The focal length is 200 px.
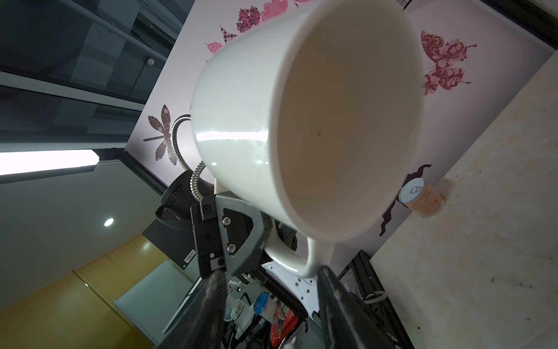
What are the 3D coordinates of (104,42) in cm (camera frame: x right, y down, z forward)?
(-149.9, -104.8, 176.3)

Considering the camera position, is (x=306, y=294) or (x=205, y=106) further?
(x=306, y=294)

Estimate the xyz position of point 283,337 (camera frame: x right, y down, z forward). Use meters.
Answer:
(0.048, 0.577, 0.699)

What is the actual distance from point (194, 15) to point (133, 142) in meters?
0.50

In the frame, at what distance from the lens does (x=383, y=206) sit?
0.281 ft

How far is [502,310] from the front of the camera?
27.3cm

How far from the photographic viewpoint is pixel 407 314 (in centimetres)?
38.7

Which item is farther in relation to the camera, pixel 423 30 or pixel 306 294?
pixel 423 30

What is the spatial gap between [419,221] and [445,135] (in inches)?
10.42

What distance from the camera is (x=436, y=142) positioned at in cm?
58.3

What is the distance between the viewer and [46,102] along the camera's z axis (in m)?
1.75

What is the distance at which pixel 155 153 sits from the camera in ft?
2.51

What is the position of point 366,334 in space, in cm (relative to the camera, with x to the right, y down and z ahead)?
(2.8, 4.6, 5.6)

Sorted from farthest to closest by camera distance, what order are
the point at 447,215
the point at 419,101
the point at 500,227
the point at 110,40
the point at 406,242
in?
the point at 110,40
the point at 406,242
the point at 447,215
the point at 500,227
the point at 419,101

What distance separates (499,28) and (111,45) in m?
2.57

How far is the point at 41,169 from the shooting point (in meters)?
0.49

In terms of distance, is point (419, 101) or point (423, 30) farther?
point (423, 30)

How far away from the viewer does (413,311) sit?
38.0 centimetres

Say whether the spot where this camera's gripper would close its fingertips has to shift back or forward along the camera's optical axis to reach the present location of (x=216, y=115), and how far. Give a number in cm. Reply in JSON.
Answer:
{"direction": "back", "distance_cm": 1.8}

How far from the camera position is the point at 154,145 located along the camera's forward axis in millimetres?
761

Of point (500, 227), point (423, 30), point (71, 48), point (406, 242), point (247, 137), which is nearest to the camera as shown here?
point (247, 137)

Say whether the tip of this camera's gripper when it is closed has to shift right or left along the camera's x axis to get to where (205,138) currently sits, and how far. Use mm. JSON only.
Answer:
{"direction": "left", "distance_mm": 29}

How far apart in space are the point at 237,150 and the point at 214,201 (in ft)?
0.43

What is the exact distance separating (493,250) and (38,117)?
2908 millimetres

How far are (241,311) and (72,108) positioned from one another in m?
2.30

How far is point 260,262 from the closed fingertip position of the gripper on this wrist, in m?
0.07

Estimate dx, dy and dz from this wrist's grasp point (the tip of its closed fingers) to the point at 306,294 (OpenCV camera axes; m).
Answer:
(0.074, 0.195, 0.303)
